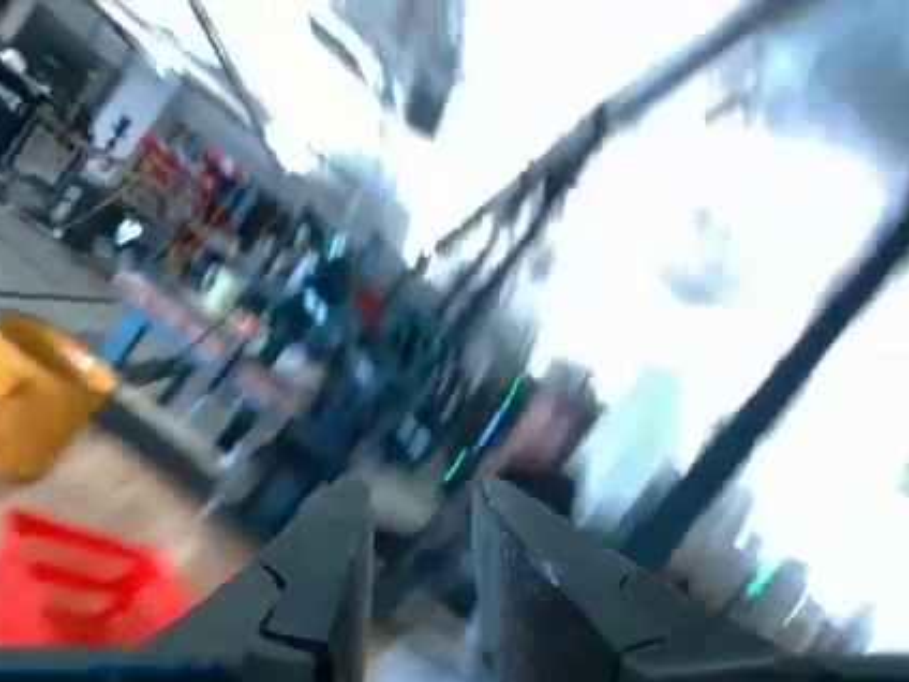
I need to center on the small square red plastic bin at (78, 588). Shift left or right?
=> left
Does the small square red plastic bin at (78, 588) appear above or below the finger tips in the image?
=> In the image, the small square red plastic bin at (78, 588) is below the finger tips.
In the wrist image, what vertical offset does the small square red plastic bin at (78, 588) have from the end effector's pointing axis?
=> That's 207 mm down, gripper frame.
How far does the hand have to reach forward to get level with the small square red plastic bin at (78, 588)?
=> 268 mm ahead.
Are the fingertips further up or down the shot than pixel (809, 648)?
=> The fingertips are further up in the shot.
